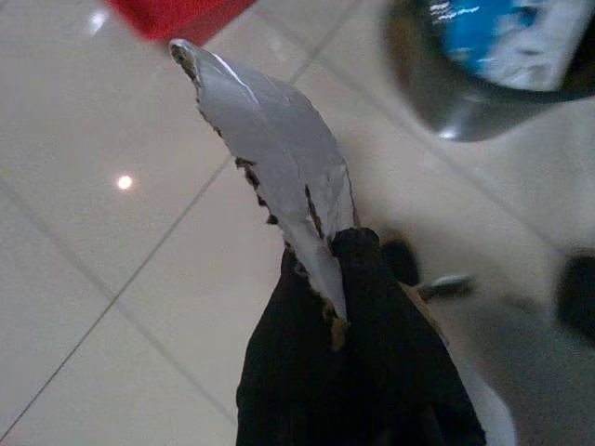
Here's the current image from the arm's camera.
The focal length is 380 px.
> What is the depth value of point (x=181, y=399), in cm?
64.8 cm
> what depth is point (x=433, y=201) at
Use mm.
580 mm
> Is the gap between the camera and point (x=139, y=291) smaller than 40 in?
yes
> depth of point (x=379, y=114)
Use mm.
590 mm
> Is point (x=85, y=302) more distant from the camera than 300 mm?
yes
